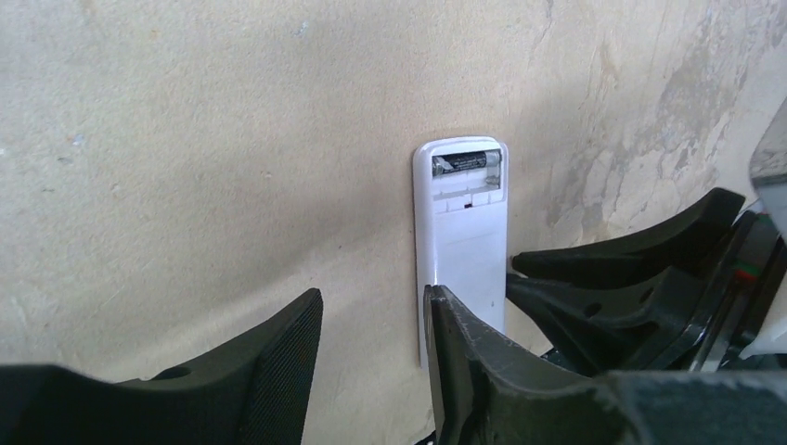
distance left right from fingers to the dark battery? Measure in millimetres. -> right: 37 mm
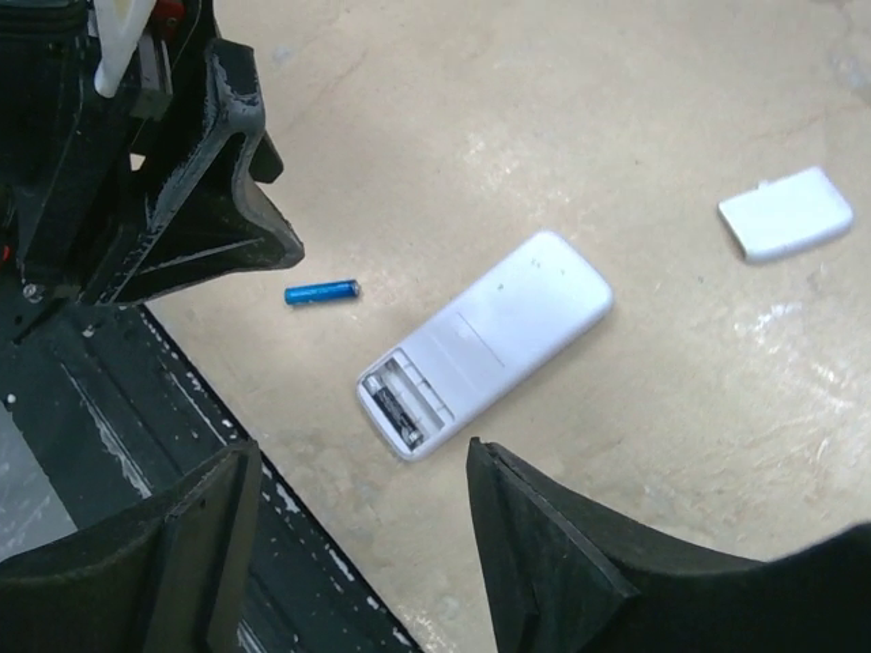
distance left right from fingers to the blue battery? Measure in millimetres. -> left: 21 mm
